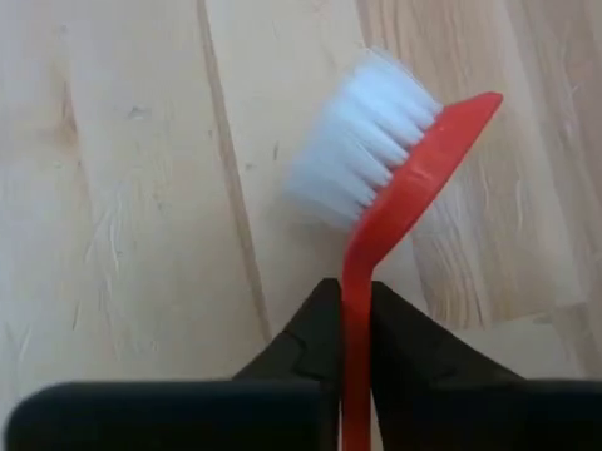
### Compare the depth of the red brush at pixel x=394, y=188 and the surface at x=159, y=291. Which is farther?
surface at x=159, y=291

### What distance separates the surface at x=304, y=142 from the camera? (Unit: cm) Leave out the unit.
11

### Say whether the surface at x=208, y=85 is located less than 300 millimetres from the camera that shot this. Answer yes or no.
yes

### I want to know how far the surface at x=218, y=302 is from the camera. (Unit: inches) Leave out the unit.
5

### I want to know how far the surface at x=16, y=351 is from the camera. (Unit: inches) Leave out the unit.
5

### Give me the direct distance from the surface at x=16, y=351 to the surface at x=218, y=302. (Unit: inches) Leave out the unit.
2

